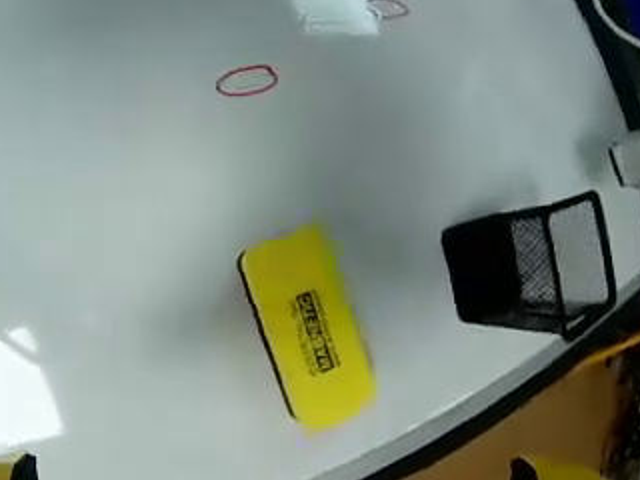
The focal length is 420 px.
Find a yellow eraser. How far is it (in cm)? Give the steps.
Location: (297, 293)
Endpoints: (278, 238), (342, 421)
Size in pixels = sqrt((342 - 278)**2 + (421 - 238)**2) = 194 px
Actual size ~ 11.1 cm
Distance from the camera = focal length * actual size / size in pixels = 420 * 11.1 / 194 = 24.0 cm
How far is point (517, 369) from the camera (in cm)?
31.3
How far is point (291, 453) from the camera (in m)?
0.25
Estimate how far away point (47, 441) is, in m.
0.21
